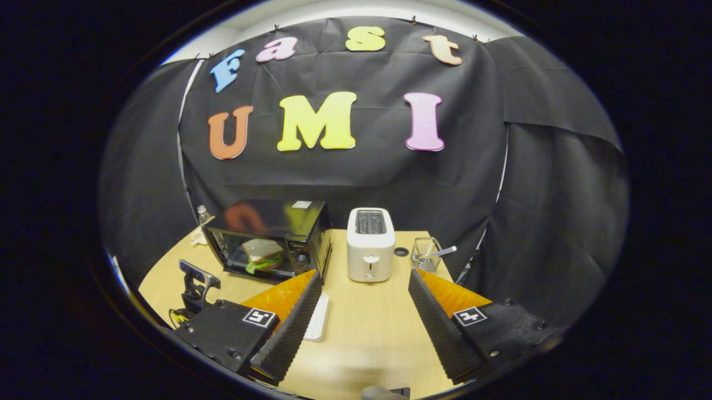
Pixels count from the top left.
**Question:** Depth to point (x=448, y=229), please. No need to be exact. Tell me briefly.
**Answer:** Roughly 805 mm from the viewpoint.

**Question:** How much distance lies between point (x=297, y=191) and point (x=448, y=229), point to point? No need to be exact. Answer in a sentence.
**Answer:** My estimate is 759 mm.

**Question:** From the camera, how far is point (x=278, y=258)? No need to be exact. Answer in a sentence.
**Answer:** The camera is 458 mm from point (x=278, y=258).

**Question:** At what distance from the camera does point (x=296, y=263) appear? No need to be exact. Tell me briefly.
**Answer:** 380 mm, roughly.

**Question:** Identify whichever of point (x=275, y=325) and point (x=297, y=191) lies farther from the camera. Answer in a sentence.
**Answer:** That would be point (x=297, y=191).

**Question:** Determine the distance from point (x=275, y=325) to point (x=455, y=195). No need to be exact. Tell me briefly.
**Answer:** Looks like 843 mm.

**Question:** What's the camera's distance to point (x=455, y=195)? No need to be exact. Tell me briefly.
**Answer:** Around 738 mm.

